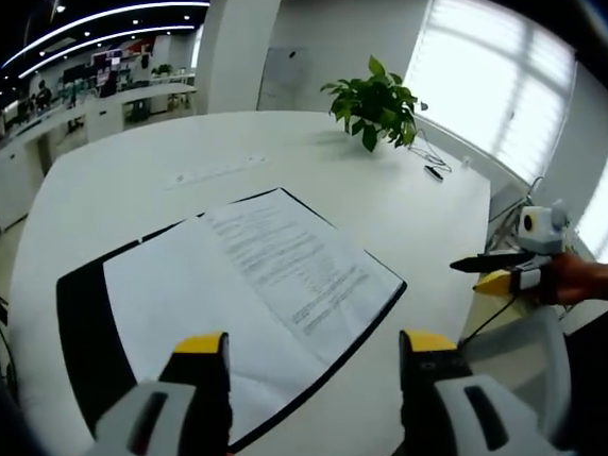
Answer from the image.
Q: What depth would a depth sensor at the camera report for point column 193, row 250, in m? Return JSON.
A: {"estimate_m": 0.296}
Q: Point column 398, row 224 is how far from point column 180, row 133, in m? Return JSON.
A: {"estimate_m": 0.756}
Q: Camera-wise, point column 398, row 224 or point column 315, row 276, which is closer? Return JSON.
A: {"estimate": "point column 315, row 276"}
Q: Which is more close to camera, point column 487, row 119 or point column 226, row 284? Return JSON.
A: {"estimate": "point column 226, row 284"}
Q: distance from camera to point column 241, row 265, in m? Return JSON.
A: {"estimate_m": 0.294}
Q: Compute the depth of point column 180, row 133 in camera coordinates. Report lengths in m. Return JSON.
A: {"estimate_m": 0.661}
Q: how far between point column 226, row 284 and point column 193, row 250
Report lengths in m. Return JSON.
A: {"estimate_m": 0.079}
